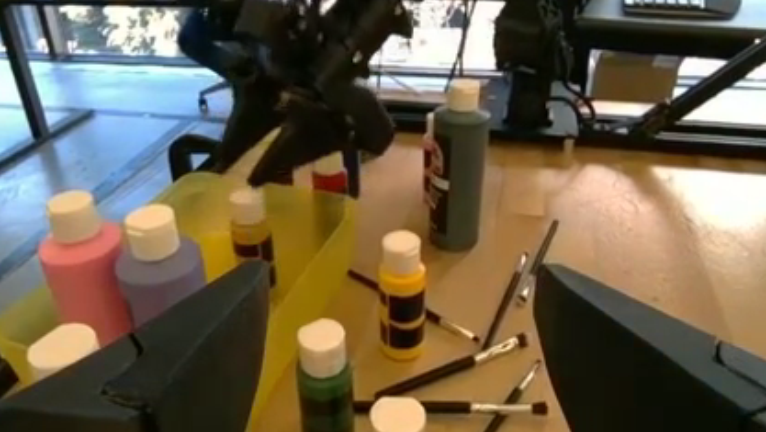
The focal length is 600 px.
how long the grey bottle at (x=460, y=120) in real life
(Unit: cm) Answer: 16.4 cm
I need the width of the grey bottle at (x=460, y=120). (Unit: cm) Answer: 4.6 cm
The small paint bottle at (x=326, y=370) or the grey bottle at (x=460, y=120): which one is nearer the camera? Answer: The small paint bottle
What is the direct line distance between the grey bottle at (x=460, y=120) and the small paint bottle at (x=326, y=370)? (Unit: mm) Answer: 267 mm
